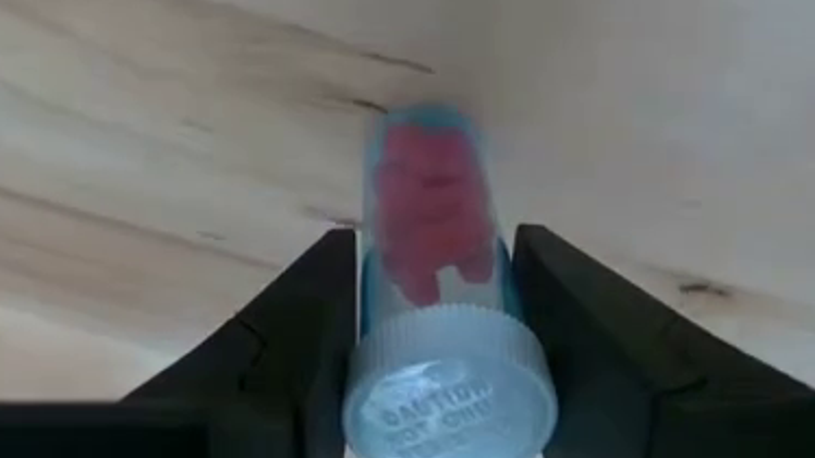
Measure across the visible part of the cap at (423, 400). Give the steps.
Real size: about 2.3 cm
Endpoints: (344, 420), (547, 370)
Size in pixels = sqrt((547 - 344)^2 + (420 - 370)^2) = 209 px
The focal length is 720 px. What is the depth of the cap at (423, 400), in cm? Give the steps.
Distance from the camera = focal length * real size / size in pixels = 720 * 2.3 / 209 = 7.9 cm
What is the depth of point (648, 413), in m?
0.065
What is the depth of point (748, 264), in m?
0.155
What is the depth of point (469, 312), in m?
0.083
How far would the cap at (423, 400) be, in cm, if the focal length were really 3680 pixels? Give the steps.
Distance from the camera = focal length * real size / size in pixels = 3680 * 2.3 / 209 = 40.5 cm
